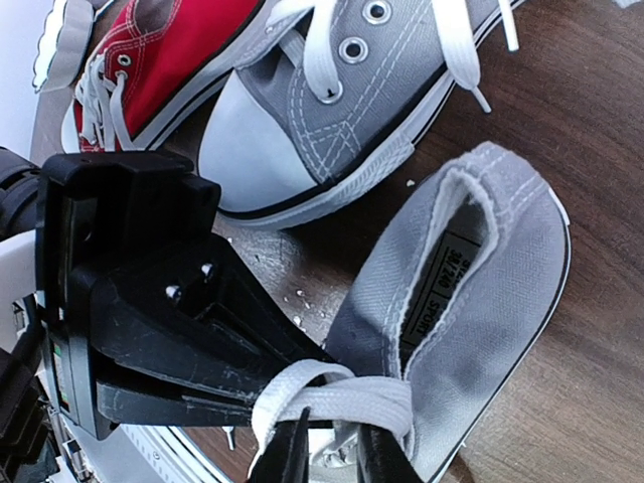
Which way should the wrist camera pan, right or left, to bring the red shoe to the middle of the image? left
Horizontally speaking, is the grey sneaker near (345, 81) between the red shoe and the right edge of the image? yes
By the rule that equal-sized things look smaller with distance, which of two equal-sized objects at these positions would seem largest, the red shoe or the grey sneaker? the grey sneaker
